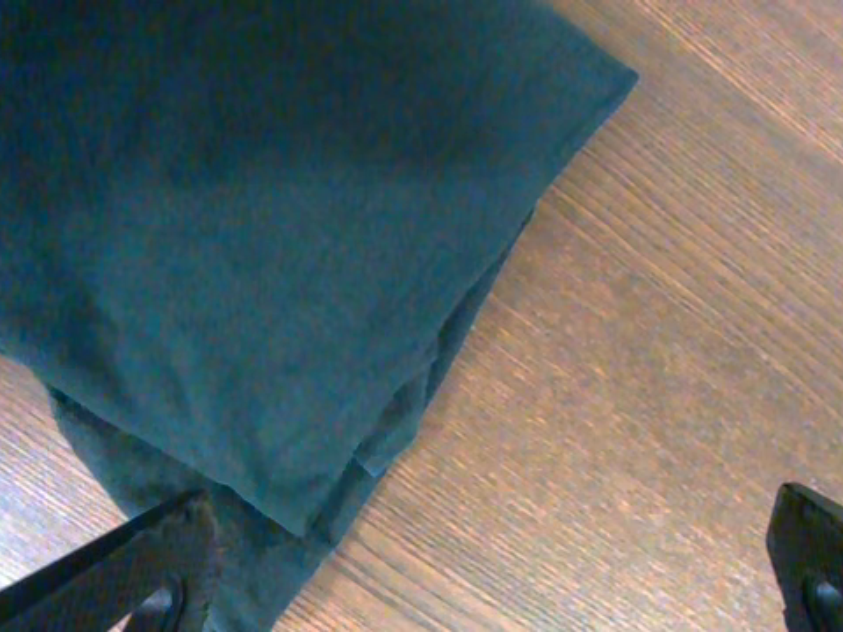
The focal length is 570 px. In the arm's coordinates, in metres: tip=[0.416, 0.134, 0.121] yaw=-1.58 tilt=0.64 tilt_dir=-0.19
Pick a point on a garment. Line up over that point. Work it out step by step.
Garment: pixel (244, 176)
Spot straight below the gripper: (449, 458)
Gap right in the picture: about -0.081 m
Gap up in the picture: about 0.104 m
Picture right, in the arm's axes = (cos(yaw), sin(yaw)) = (cos(-1.58), sin(-1.58)) = (-0.009, -1.000)
Picture up, in the arm's axes = (-sin(yaw), cos(yaw)) = (1.000, -0.009)
Move = gap right * picture right + gap up * picture up = -0.081 * (-0.009, -1.000) + 0.104 * (1.000, -0.009) = (0.105, 0.080) m
New position = tip + move = (0.416, 0.134) + (0.105, 0.080) = (0.521, 0.214) m
Length of the move = sqrt(0.105^2 + 0.080^2) = 0.132 m
Lined up before the move (within 0.02 m)? 0.132 >= 0.02, so no
